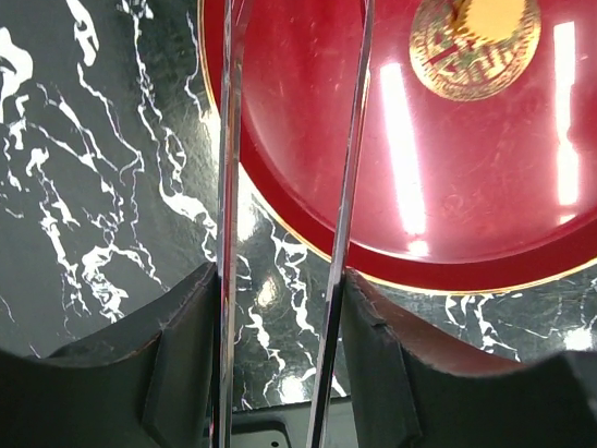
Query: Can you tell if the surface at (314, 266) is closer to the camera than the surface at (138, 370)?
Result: no
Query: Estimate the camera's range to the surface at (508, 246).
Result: 28.1 cm
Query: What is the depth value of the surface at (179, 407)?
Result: 9.2 cm
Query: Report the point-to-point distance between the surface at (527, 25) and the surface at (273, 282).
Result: 21.9 cm
